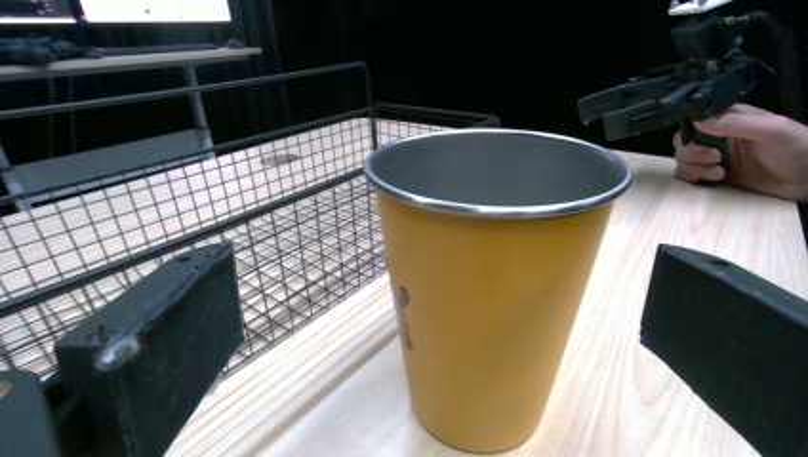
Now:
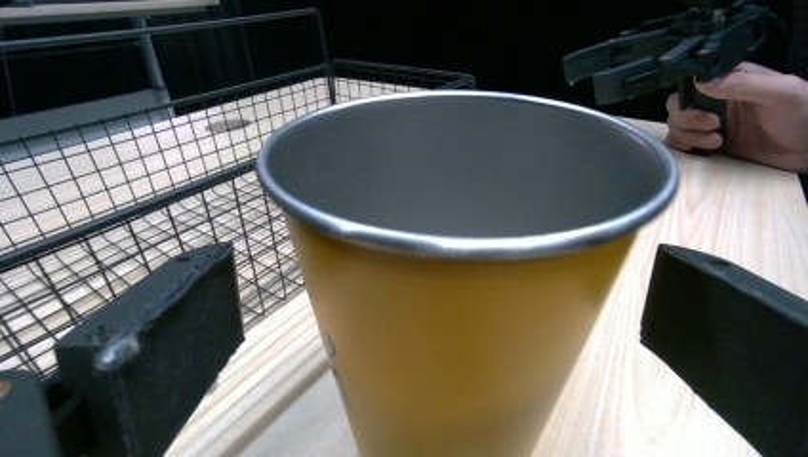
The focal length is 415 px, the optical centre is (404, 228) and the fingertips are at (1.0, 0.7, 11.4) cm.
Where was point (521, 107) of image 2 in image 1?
[535, 141]
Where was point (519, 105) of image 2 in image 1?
[533, 139]
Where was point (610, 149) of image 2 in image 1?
[595, 166]
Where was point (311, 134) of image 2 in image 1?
[388, 157]
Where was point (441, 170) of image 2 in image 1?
[473, 185]
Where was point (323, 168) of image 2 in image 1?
[396, 180]
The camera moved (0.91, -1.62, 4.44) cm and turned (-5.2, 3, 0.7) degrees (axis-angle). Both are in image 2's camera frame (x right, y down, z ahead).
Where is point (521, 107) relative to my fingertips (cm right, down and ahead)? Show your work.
In image 1: (535, 141)
Lens distortion: small, but the point shifts too little to triangulate reliably
Estimated depth ≈ 11.8 cm
Right of the camera = (x - centre x) * depth / focal length = (521 - 404) * 11.8 / 415 = 3.3 cm
Down from the camera = (y - centre y) * depth / focal length = (107 - 228) * 11.8 / 415 = -3.4 cm
Offset = (right, down, depth) - fingertips = (3.3, -3.4, 11.8) - (1.0, 0.7, 11.4) = (2.3, -4.1, 0.4) cm
Between the fingers? no
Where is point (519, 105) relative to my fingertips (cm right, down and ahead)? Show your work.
In image 1: (533, 139)
Lens distortion: small
Corrected for the turn = (533, 139) rotated by (5.2, -3, -0.7) degrees = (511, 99)
Parallax in x = 511 - 519 = -8 px, too small to triangulate
Estimated depth ≈ 11.8 cm
Right of the camera = (x - centre x) * depth / focal length = (519 - 404) * 11.8 / 415 = 3.3 cm
Down from the camera = (y - centre y) * depth / focal length = (105 - 228) * 11.8 / 415 = -3.5 cm
Offset = (right, down, depth) - fingertips = (3.3, -3.5, 11.8) - (1.0, 0.7, 11.4) = (2.3, -4.2, 0.4) cm
Between the fingers? no
